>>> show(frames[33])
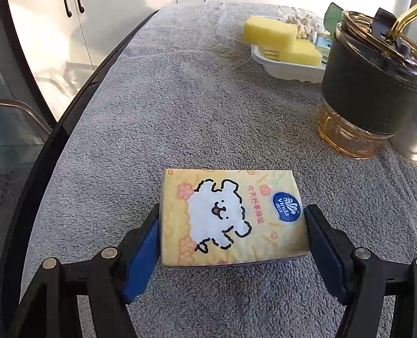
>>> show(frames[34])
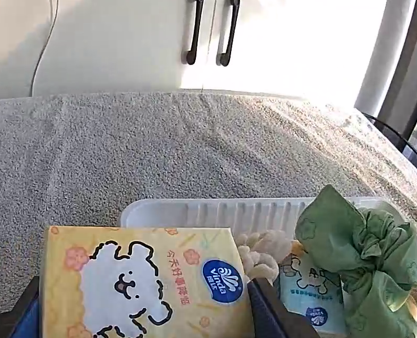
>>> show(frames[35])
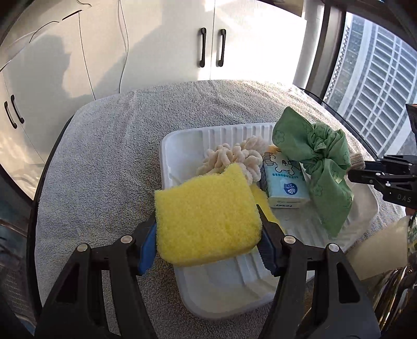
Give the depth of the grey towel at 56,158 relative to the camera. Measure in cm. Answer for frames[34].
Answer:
29.6 cm
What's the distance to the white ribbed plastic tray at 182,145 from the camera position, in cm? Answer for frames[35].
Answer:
19.0 cm
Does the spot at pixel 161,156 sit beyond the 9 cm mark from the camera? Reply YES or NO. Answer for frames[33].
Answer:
YES
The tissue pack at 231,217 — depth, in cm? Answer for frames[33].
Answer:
10.4 cm
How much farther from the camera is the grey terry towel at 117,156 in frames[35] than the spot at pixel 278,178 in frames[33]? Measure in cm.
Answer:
8.4 cm
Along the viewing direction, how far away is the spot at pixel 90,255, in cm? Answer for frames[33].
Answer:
13.9 cm
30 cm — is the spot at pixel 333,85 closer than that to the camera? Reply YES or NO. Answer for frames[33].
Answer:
YES
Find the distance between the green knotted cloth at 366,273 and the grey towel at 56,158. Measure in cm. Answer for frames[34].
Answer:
28.9 cm
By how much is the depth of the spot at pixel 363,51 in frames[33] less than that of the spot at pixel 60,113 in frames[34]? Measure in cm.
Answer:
26.7 cm
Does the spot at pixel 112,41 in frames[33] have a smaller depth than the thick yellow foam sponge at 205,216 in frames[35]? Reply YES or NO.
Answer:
NO
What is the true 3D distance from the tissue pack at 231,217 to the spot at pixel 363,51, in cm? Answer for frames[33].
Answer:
12.9 cm
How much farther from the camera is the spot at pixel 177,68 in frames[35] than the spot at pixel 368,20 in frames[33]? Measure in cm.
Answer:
29.6 cm
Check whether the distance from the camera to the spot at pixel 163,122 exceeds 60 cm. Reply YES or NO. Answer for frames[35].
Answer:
NO
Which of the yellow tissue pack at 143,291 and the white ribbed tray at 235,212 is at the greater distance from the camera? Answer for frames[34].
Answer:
the white ribbed tray
